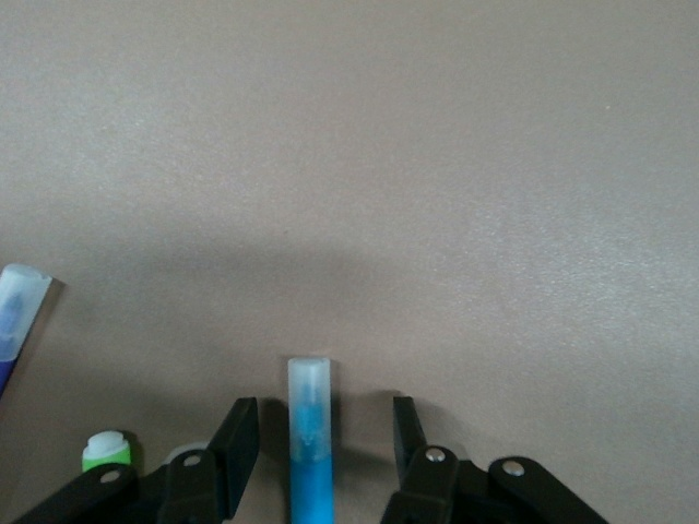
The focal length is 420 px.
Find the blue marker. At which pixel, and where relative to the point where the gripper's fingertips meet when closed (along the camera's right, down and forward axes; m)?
(309,448), offset (-0.004, 0.004, -0.018)

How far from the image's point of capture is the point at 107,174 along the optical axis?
0.536ft

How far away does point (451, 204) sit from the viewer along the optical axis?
0.15 metres

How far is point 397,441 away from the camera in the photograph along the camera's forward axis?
5.58 inches

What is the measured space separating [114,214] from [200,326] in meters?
0.06

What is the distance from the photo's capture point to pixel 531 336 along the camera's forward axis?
0.15 meters

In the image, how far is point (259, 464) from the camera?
0.515ft

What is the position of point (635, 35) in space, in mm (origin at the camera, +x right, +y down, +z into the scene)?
(103, -83, 152)

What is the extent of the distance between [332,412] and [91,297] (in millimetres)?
103

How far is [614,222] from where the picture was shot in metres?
0.15

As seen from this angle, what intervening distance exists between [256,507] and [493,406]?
9.6 cm

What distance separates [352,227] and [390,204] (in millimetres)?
16

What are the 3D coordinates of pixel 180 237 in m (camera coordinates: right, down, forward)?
(-0.066, -0.010, 0.161)

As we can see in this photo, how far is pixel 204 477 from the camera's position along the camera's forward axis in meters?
0.10

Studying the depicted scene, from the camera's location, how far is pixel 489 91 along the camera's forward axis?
155 mm
